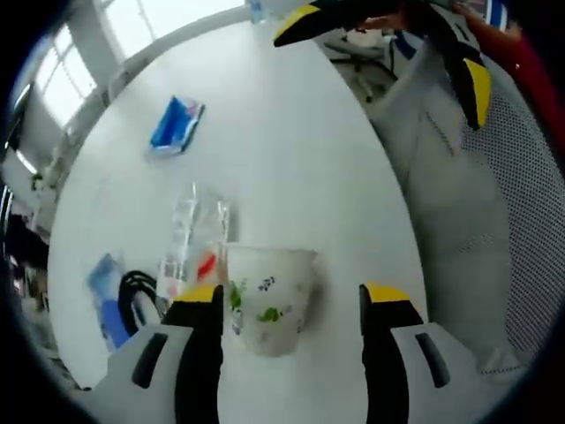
From the camera, how far is the surface at (339,258), in mm? A rough figure will do. The distance from the camera to the surface at (339,258) is 169mm.
i need the depth for the surface at (313,129)
Measure in mm. A rough figure will do. From where the picture was taken, the surface at (313,129) is about 243mm away.
The white paper cup seen at (269,305) vs the white table seen at (291,150): is the first one farther from the camera? (yes/no) no
The surface at (351,293) is how far from the camera, in mm? A rough figure will do. In camera coordinates, the surface at (351,293) has a depth of 154mm.
Report the depth value at the surface at (178,277). Measure in mm. A rough figure will do. In this image, the depth of the surface at (178,277) is roughly 122mm.
Which object lies further away from the lens, the surface at (387,114) or the surface at (253,49)? For the surface at (387,114) versus the surface at (253,49), the deeper object is the surface at (253,49).
Checking: how far is the white table seen at (291,150) from the surface at (387,114), in mm? A rough figure will do. Measured point to point, the white table seen at (291,150) and the surface at (387,114) are 152mm apart.
